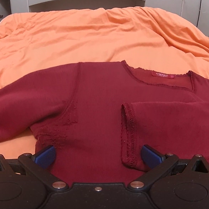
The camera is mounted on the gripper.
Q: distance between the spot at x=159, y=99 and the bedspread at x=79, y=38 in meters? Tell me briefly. ~0.382 m
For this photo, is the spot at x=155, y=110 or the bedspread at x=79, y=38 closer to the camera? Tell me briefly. Going with the spot at x=155, y=110.
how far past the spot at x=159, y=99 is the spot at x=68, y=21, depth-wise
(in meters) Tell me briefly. 0.401 m, approximately.
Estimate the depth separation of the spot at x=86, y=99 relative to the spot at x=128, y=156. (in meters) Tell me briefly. Just about 0.050 m.
